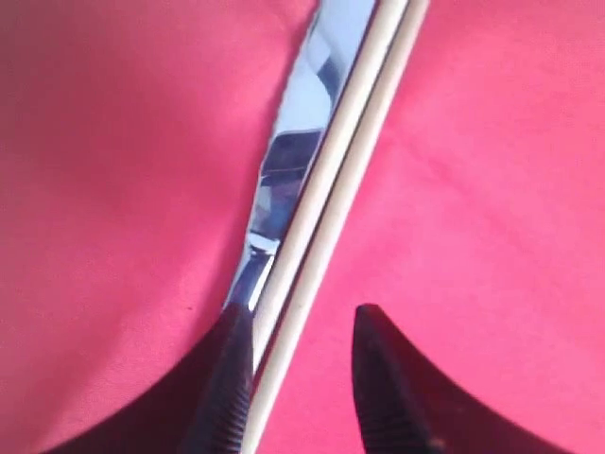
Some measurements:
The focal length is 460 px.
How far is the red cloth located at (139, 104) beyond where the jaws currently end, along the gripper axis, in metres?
approximately 0.048 metres
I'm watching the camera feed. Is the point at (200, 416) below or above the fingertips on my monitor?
below
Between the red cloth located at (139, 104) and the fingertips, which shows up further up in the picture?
the red cloth located at (139, 104)
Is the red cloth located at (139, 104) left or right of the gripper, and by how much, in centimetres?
5.1 centimetres to the left
